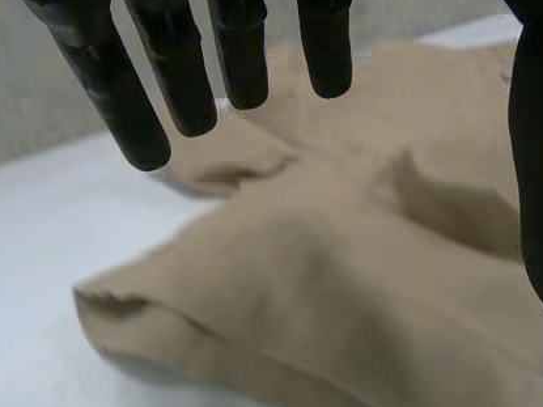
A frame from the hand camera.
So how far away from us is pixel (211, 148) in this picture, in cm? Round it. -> 59 cm.
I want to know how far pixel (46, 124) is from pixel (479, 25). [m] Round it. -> 0.70 m.
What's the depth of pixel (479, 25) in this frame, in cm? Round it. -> 86 cm.
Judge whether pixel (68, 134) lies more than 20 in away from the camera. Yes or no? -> Yes.
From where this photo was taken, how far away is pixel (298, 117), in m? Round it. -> 0.62 m.
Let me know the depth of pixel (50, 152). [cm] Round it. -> 75 cm.
